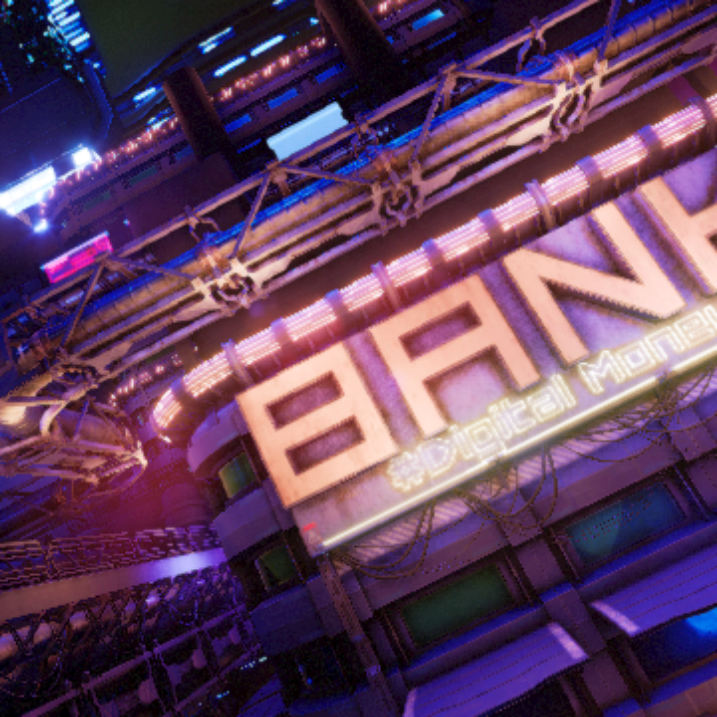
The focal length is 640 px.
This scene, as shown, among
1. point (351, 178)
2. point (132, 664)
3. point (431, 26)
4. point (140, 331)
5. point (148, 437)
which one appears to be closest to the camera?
point (351, 178)

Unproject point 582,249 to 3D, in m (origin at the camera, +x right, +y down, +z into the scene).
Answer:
(6.05, -3.00, 17.80)

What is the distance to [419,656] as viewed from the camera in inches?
690

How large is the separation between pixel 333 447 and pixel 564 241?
335 inches

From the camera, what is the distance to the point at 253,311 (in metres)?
23.3

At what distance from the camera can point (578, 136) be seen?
76.1 feet

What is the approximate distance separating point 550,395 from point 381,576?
21.4 ft

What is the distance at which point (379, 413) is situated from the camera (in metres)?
16.9

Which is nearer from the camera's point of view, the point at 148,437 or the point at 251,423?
the point at 251,423

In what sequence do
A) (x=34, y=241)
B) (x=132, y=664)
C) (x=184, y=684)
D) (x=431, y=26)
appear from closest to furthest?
(x=132, y=664), (x=184, y=684), (x=431, y=26), (x=34, y=241)

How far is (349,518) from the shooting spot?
1701cm

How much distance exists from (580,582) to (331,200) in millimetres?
11778

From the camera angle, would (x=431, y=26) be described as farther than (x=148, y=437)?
Yes

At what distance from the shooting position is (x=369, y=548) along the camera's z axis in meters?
17.6

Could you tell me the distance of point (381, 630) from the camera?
17.7m

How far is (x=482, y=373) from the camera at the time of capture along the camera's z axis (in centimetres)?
1741

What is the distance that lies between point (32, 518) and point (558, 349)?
2633cm

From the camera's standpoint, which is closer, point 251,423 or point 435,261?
point 251,423

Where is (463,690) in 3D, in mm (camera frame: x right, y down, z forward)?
(2214, 7195, 14279)

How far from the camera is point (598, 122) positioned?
76.2 feet

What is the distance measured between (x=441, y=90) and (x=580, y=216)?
6.14 metres

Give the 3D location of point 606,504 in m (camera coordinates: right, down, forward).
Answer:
(6.62, 3.93, 17.86)

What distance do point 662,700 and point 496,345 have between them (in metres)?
9.45
